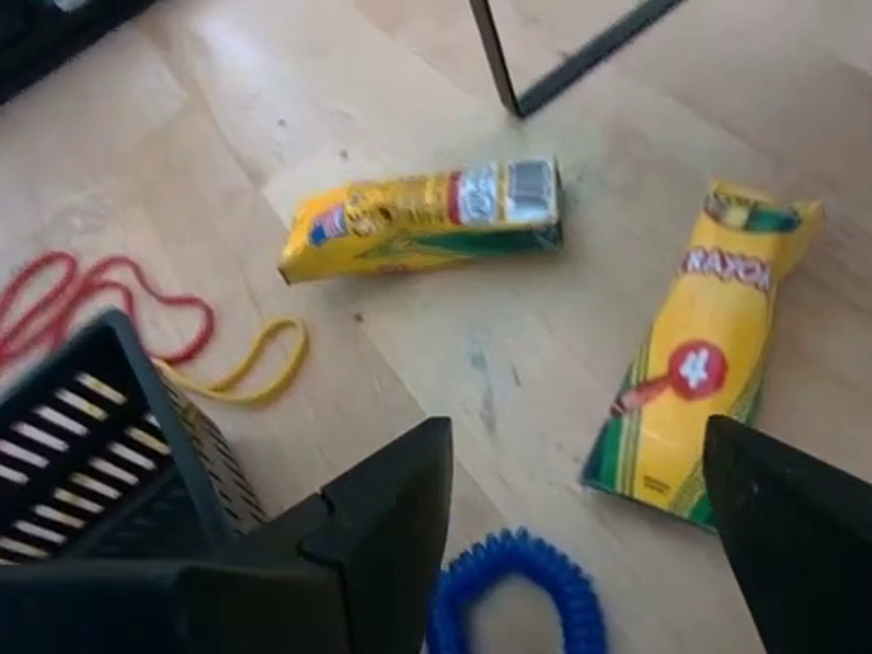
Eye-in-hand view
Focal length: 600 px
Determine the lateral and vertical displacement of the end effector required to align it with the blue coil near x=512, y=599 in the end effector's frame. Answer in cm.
Go 1.2 cm left and 6.2 cm down.
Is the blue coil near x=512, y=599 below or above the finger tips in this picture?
The blue coil near x=512, y=599 appears below the finger tips in the picture.
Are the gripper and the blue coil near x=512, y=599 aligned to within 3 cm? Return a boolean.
false
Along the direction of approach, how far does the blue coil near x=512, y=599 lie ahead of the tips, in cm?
Around 2.5 cm forward.
